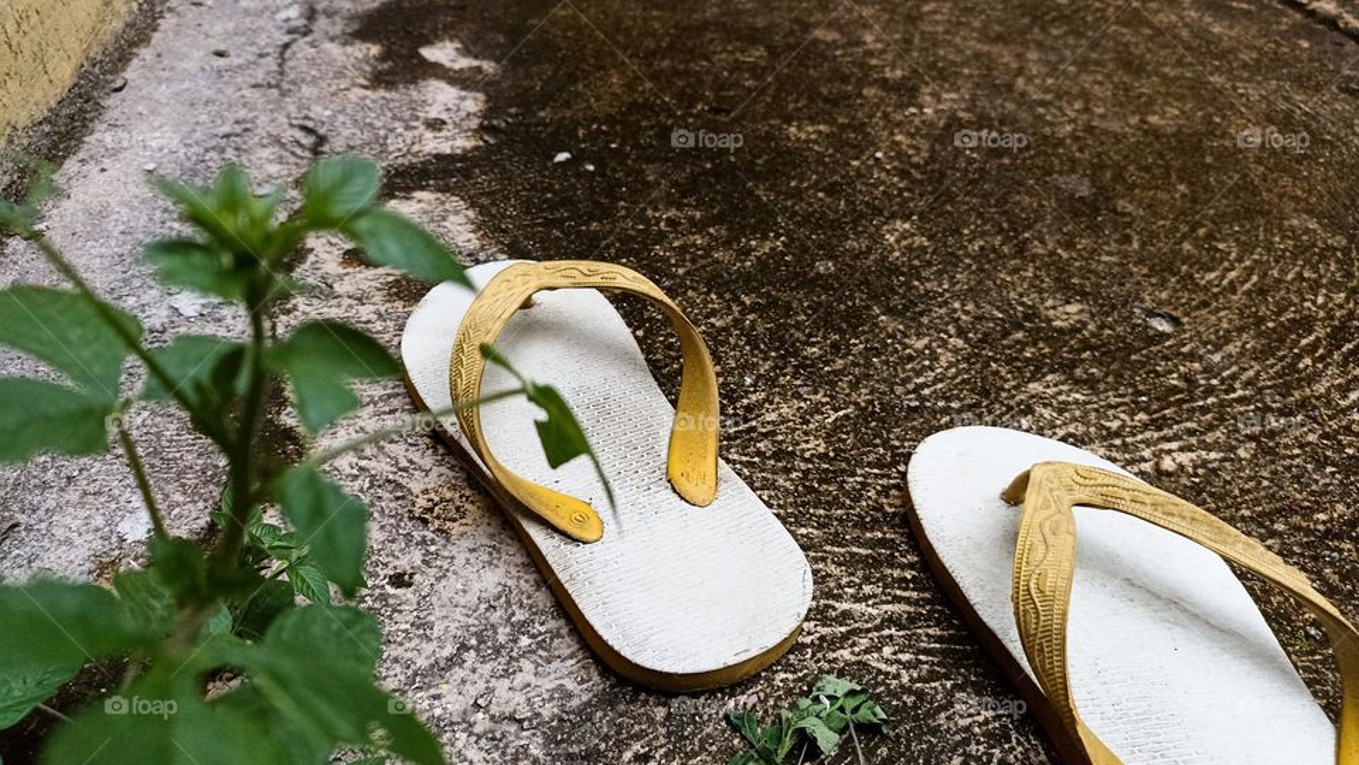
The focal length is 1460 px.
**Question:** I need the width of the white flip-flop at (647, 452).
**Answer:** Around 4.3 in.

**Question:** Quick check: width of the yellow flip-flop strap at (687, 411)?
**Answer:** Around 4.6 in.

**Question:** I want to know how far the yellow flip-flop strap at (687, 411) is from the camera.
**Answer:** Around 27.3 in.

